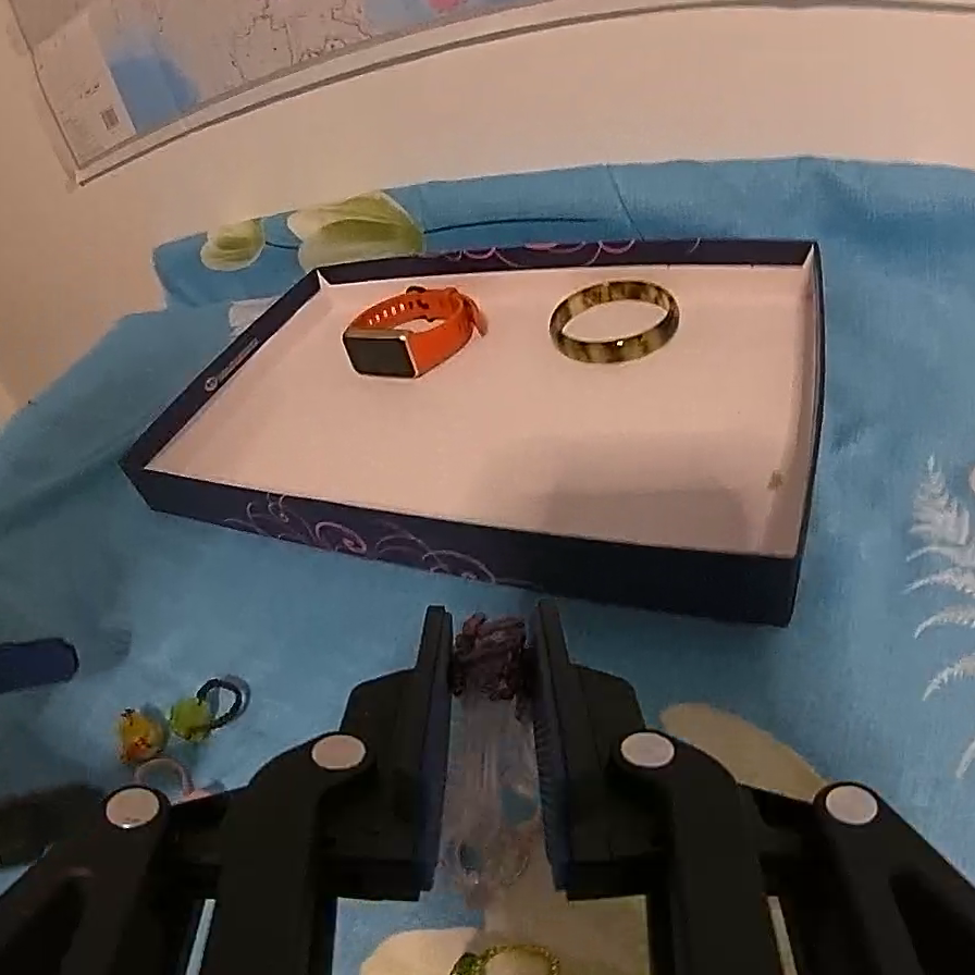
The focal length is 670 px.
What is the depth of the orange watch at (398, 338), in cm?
33.7
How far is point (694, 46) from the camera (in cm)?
30.0
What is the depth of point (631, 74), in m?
0.33
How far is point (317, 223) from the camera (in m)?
0.47
